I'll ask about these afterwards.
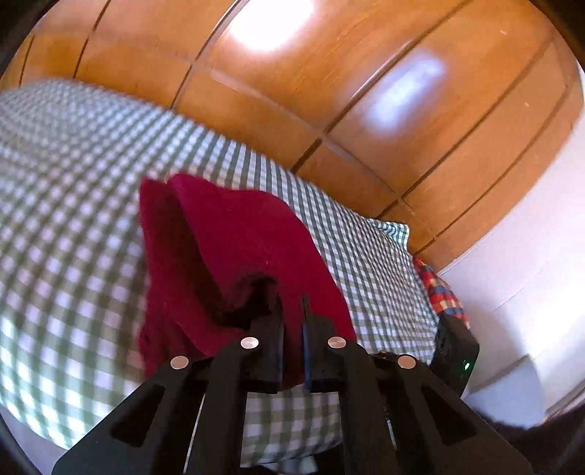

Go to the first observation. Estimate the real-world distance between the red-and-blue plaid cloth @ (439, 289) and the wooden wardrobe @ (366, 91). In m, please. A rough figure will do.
0.72
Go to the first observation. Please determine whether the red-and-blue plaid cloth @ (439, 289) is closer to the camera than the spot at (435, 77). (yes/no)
No.
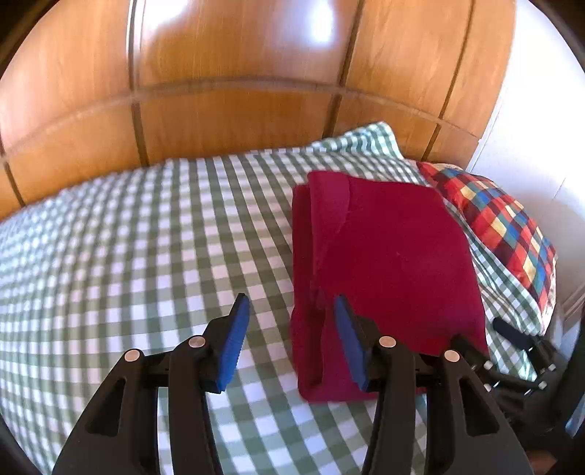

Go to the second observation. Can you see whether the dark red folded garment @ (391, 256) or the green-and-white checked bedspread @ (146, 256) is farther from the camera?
green-and-white checked bedspread
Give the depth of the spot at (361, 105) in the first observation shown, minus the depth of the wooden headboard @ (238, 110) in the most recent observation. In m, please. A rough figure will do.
0.14
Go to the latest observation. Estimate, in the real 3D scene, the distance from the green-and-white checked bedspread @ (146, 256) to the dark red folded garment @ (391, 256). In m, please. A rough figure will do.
0.24
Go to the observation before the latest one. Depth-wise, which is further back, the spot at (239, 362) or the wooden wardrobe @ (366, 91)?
wooden wardrobe @ (366, 91)
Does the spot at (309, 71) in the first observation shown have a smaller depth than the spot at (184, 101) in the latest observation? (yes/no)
No.
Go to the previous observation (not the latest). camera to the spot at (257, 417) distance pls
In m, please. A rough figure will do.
0.14
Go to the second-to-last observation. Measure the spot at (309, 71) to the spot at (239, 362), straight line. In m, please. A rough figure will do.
0.59
